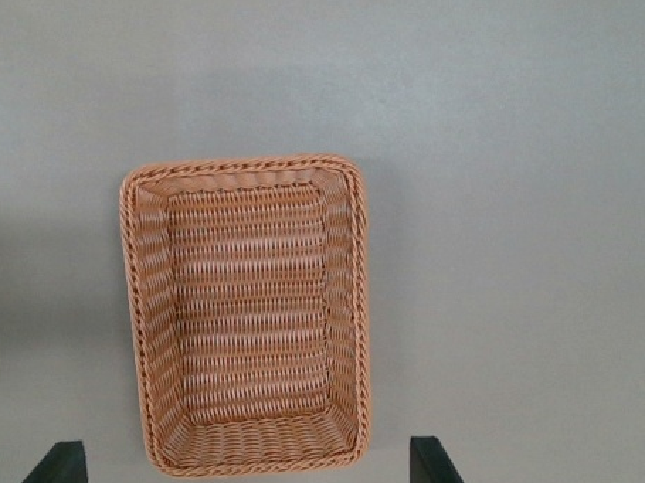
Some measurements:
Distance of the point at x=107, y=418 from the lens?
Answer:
About 24.9 inches.
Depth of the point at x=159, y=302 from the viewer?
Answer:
Looks like 23.0 inches.
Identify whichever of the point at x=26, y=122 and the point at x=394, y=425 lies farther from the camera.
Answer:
The point at x=394, y=425 is further away.
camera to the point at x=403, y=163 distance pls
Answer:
24.0 inches or so.
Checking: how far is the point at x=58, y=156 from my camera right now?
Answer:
Close to 22.7 inches.
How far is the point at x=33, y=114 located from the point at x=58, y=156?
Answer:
Roughly 2.0 inches in a straight line.
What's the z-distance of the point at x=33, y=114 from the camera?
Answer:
Around 22.4 inches.
